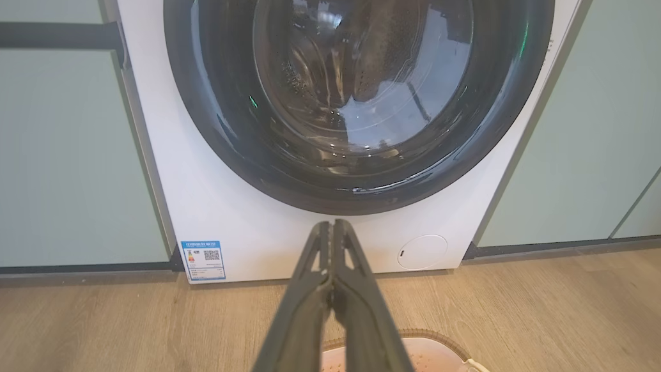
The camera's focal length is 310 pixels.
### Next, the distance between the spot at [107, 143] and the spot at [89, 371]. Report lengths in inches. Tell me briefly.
It comes to 15.1 inches.

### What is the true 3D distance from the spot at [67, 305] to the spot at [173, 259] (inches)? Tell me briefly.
approx 9.3 inches

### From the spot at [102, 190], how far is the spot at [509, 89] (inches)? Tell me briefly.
Approximately 25.0 inches.

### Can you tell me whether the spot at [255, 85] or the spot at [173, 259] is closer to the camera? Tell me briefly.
The spot at [255, 85] is nearer.

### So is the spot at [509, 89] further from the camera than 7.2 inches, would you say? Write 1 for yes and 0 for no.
1

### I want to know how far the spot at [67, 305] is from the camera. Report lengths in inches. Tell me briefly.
Estimated at 23.8 inches.

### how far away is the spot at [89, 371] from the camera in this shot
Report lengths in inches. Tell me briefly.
The camera is 20.0 inches from the spot at [89, 371].

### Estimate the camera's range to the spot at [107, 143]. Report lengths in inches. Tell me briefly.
It's about 17.8 inches away.

